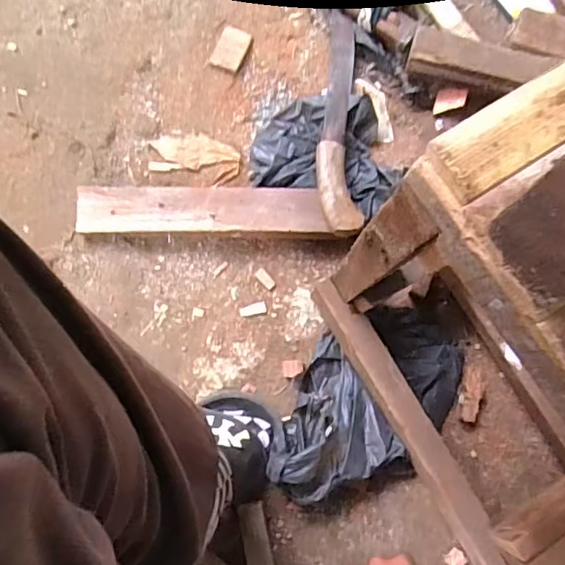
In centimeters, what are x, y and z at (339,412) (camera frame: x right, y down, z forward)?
(6.5, 14.8, 61.4)

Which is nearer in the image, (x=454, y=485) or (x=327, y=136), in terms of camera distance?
(x=454, y=485)

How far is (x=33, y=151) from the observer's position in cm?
70.4

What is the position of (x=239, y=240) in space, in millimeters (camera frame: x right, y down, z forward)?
(-55, -53, 685)

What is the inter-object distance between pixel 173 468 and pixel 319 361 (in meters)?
0.340

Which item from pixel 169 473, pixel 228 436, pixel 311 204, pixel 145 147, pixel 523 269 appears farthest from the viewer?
pixel 145 147

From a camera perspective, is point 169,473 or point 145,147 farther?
point 145,147

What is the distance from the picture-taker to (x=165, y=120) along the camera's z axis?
0.725 m

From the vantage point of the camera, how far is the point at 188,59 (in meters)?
0.737

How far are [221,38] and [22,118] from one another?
0.288 m

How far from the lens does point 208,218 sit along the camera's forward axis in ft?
2.123

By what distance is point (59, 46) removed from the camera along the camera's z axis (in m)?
0.741

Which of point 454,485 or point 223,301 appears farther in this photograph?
point 223,301

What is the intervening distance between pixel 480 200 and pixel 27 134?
2.099 ft

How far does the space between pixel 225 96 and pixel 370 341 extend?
1.270 ft

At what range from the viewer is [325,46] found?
2.371 ft

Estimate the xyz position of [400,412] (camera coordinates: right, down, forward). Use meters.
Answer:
(0.129, 0.141, 0.584)

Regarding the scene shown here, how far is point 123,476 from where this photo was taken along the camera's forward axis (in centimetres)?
24.4

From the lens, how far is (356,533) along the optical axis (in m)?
0.628

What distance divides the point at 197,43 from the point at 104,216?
279 mm

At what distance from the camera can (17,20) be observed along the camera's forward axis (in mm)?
758

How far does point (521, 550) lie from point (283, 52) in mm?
651

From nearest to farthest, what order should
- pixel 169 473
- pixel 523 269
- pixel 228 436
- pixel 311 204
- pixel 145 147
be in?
pixel 523 269 → pixel 169 473 → pixel 228 436 → pixel 311 204 → pixel 145 147
